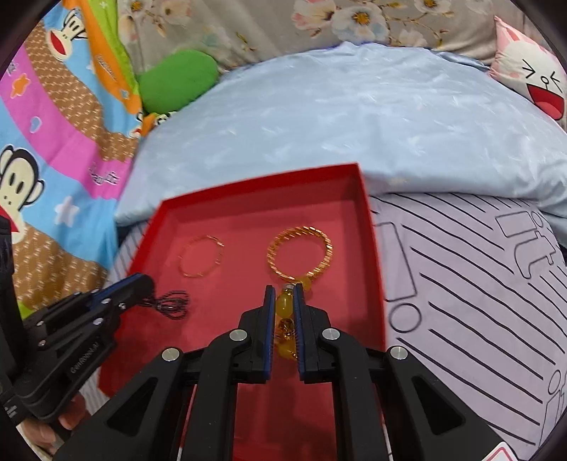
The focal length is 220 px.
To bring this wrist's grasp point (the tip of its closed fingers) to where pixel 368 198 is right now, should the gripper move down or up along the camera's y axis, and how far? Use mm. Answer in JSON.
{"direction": "up", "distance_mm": 67}

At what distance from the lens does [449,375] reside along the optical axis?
0.334 feet

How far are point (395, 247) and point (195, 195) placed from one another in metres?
0.220

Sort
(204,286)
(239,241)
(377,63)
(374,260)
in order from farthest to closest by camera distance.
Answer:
(377,63) → (239,241) → (204,286) → (374,260)

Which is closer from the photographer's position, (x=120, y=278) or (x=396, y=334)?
(x=396, y=334)

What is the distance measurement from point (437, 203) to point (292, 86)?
41.6cm

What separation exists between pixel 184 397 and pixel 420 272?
0.593 ft

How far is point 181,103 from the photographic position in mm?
644

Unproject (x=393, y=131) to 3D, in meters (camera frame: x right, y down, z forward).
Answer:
(0.134, -0.133, 0.225)

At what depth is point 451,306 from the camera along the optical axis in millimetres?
131

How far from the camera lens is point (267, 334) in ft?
0.262

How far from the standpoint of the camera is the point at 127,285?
0.132 meters

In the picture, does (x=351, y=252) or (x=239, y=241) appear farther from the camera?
(x=239, y=241)

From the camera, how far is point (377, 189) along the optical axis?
20.4 centimetres

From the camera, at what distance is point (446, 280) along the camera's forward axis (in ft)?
0.473

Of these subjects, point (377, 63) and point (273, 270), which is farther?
point (377, 63)

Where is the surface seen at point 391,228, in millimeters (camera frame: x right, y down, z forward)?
(100, -10, 190)

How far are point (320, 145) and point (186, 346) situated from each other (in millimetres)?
262

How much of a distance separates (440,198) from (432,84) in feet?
1.173

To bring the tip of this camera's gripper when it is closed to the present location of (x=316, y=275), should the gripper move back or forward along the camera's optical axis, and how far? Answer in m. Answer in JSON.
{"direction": "forward", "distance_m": 0.053}

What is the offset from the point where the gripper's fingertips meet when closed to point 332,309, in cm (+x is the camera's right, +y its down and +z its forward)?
(3.7, 1.9, 3.5)

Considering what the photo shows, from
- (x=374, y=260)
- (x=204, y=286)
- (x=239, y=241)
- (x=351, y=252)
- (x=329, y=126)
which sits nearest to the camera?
(x=374, y=260)

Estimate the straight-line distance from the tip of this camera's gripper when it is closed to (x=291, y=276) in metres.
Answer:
0.059

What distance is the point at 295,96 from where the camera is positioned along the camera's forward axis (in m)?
0.369

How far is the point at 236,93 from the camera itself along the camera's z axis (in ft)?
1.694

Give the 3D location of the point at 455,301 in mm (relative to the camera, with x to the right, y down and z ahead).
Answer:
(137, 50, 131)

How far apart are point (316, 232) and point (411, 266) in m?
0.093
